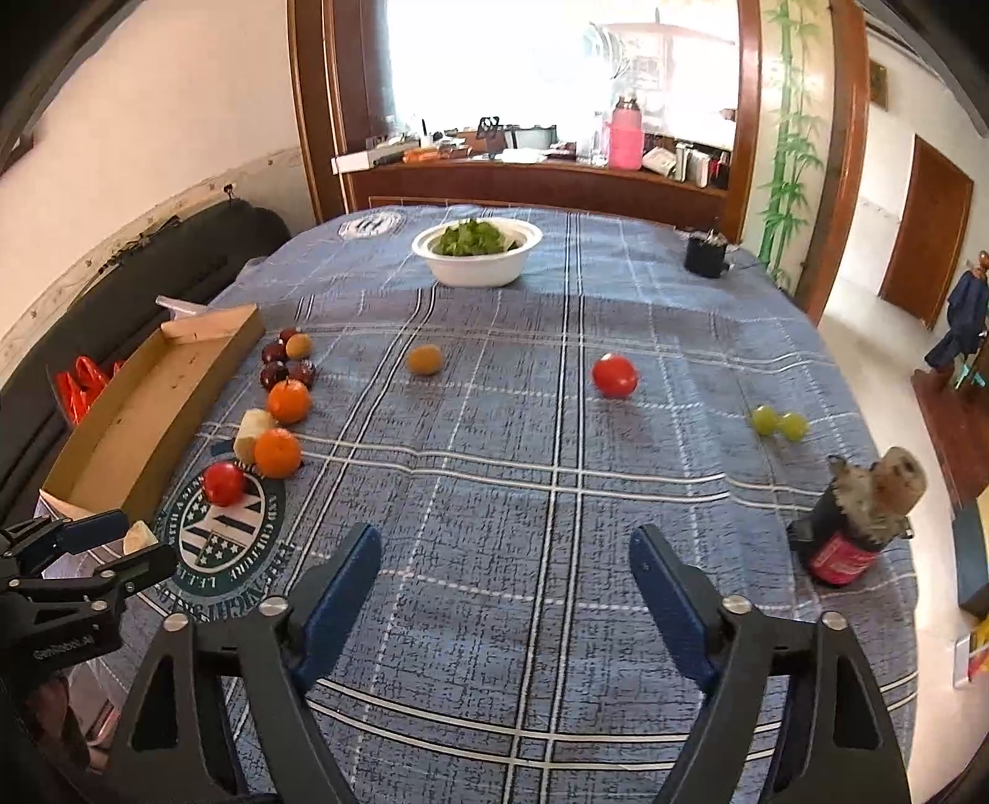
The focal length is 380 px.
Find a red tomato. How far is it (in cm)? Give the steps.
Pixel: (616, 378)
Edge pixels: (602, 357), (628, 395)
Apparent span = √((628 − 602)² + (395 − 357)²) = 46 px
True span ≈ 3.4 cm
Distance = focal length × true span ÷ apparent span = 380 × 3.4 ÷ 46 = 28.1 cm
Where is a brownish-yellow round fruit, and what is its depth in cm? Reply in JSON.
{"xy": [424, 361], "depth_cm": 29.4}
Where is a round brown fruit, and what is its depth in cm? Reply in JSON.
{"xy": [272, 372], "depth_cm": 29.2}
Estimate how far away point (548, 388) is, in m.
0.289
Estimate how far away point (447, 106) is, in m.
0.860
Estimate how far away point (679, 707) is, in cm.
12.7
